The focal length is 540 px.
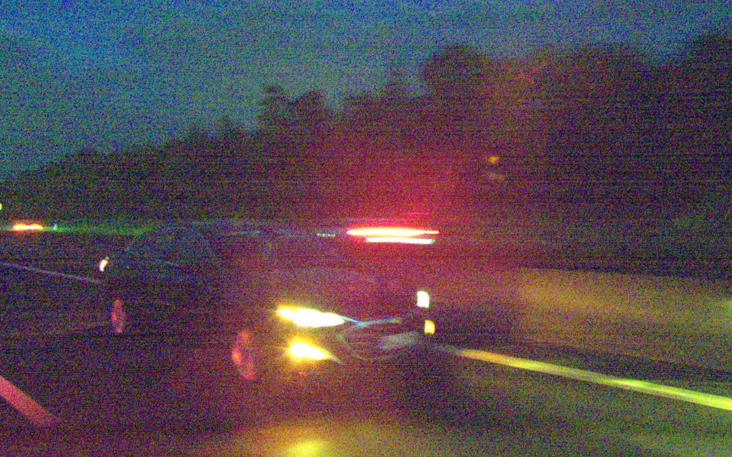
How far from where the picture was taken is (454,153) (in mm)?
37707

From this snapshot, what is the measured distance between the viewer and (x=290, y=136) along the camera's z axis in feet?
173

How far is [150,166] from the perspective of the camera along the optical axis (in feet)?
229

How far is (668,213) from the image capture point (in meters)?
25.8

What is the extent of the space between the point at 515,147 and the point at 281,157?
1081 inches

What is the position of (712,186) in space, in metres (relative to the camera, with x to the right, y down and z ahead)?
(16.86, -2.00, 25.11)

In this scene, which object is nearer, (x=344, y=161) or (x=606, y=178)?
(x=606, y=178)

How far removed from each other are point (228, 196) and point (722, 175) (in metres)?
42.9

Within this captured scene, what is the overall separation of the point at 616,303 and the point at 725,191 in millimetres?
22563

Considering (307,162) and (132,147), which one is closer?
(307,162)

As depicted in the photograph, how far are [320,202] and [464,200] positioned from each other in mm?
13569

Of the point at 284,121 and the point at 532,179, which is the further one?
the point at 284,121

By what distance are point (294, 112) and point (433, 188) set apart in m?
30.5

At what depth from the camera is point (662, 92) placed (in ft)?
88.3

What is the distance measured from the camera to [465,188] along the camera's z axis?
117 ft

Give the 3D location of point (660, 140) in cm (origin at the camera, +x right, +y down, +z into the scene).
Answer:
(1576, -460, 2765)

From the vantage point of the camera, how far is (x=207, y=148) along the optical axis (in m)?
64.7

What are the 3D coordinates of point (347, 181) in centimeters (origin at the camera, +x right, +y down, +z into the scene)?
(-137, -361, 4280)

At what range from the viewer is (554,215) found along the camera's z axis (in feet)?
98.7

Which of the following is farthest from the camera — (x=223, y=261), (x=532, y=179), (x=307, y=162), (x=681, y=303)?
(x=307, y=162)

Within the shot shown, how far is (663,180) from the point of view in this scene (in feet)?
88.7

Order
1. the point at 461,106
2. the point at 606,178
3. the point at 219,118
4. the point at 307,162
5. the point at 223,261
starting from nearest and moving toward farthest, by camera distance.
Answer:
the point at 223,261, the point at 606,178, the point at 461,106, the point at 307,162, the point at 219,118

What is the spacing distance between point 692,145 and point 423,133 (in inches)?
669
